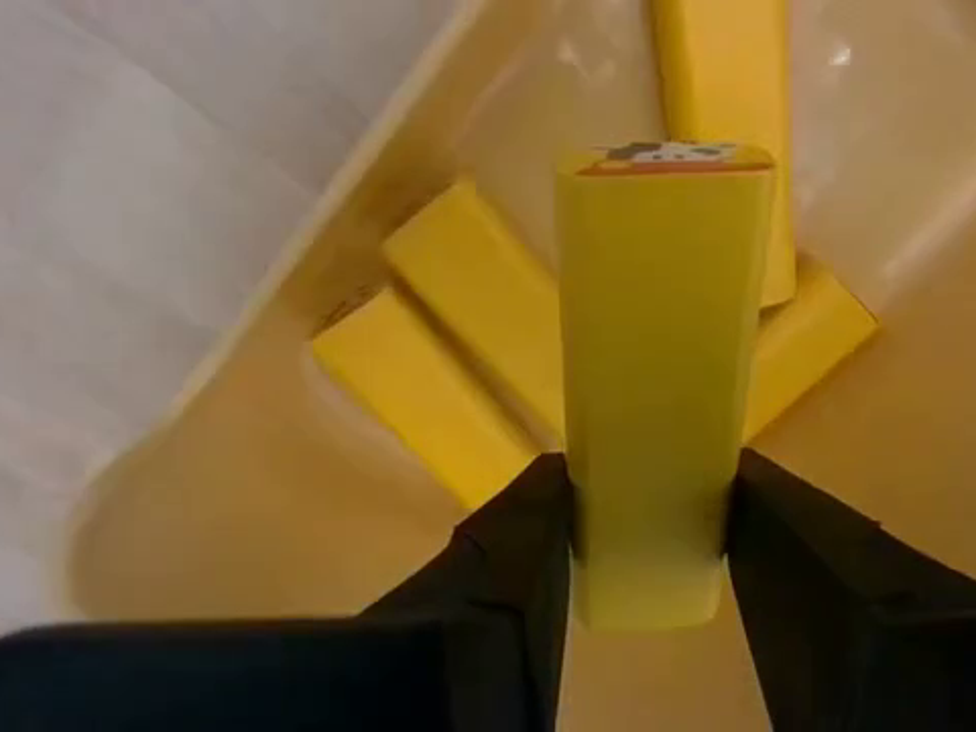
Q1. How wide should I open the fingers to get around the yellow wooden block at (661, 220), in millimetres?
A1. 22 mm

Q2. Please tell me the depth of the yellow wooden block at (661, 220) as seen from the camera. [millimetres]
A2. 69 mm

